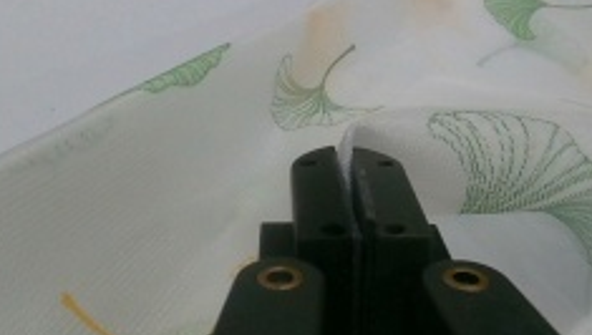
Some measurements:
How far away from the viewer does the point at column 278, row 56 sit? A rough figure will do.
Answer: 0.23 m
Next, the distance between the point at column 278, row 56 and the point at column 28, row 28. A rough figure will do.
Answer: 0.11 m
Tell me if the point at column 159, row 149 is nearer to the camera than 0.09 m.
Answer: No
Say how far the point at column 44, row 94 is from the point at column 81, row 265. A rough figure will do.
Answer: 0.08 m
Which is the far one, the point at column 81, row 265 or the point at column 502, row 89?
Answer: The point at column 502, row 89
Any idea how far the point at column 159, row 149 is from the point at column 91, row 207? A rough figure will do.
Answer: 0.03 m
